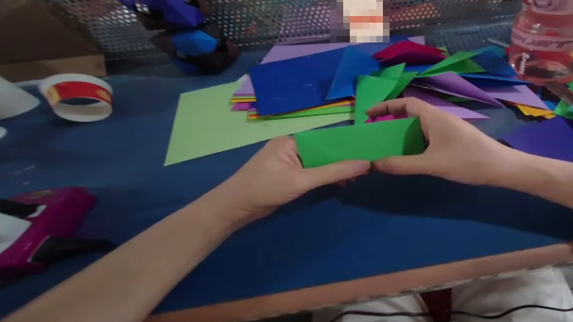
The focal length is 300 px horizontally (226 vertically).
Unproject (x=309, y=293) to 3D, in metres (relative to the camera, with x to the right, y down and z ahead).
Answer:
(0.020, 0.134, 0.253)

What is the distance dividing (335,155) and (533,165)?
15.9cm

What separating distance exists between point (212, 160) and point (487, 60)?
41.4cm

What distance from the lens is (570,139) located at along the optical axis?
23.9cm

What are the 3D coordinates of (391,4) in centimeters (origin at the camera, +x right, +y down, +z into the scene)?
(20.5, -44.4, 56.9)

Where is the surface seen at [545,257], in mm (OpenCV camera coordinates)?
(197, 107, 189)

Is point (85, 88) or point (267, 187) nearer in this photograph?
point (267, 187)

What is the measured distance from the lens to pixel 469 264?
0.694ft

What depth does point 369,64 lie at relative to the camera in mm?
456

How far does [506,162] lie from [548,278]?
1.362 feet

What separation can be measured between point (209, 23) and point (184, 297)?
52.7cm

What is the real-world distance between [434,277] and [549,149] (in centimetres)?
21.3

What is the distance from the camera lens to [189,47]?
1.845ft

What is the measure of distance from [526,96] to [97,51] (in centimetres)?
72.0

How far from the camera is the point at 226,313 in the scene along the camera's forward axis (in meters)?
0.276

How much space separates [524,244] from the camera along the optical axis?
0.202 m

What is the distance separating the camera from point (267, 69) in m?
0.554

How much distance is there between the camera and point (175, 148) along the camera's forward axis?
1.509 ft

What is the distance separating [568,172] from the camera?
15.4cm
